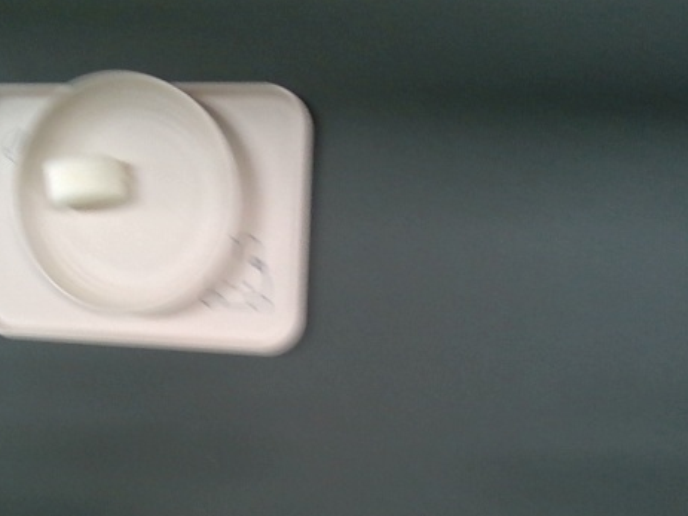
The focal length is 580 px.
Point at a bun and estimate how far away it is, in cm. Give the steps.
Location: (85, 185)
Edges: (45, 183), (132, 183)
Size in pixels = 132 - 45 = 87 px
True size ≈ 7.3 cm
Depth = focal length · true size / size in pixels = 580 · 7.3 / 87 = 48.7 cm
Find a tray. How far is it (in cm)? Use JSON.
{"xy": [283, 232], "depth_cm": 49.0}
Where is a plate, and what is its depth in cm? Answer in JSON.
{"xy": [171, 204], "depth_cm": 50.0}
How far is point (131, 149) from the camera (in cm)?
49.7
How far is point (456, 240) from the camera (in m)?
0.474
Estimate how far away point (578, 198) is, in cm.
45.5
